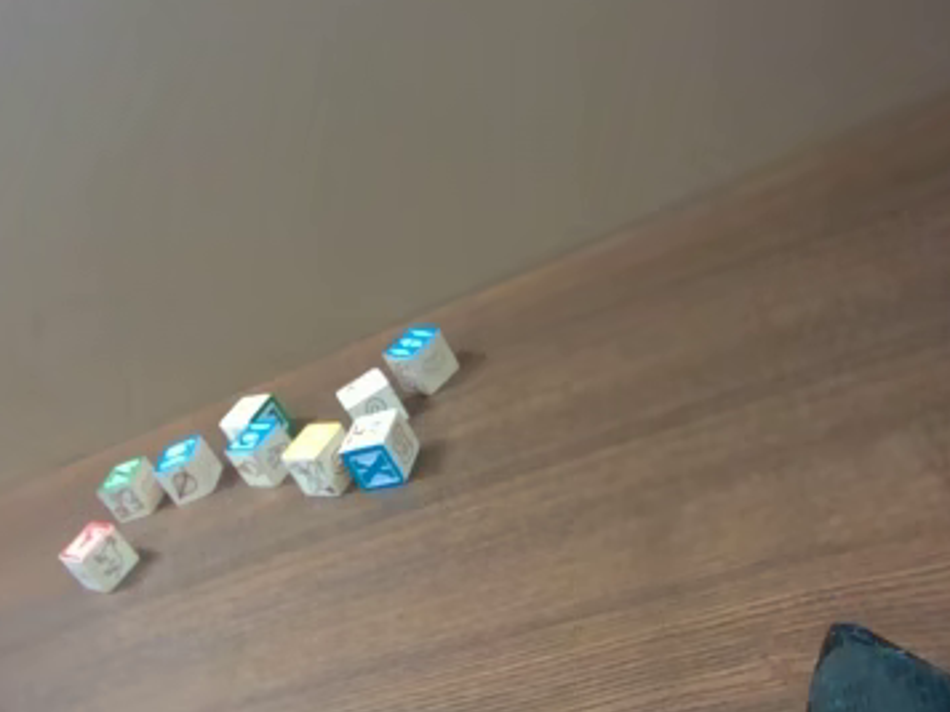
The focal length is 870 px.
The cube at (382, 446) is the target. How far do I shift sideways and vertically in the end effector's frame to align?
left: 0.009 metres, then down: 0.170 metres

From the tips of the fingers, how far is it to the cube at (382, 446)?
0.369 metres

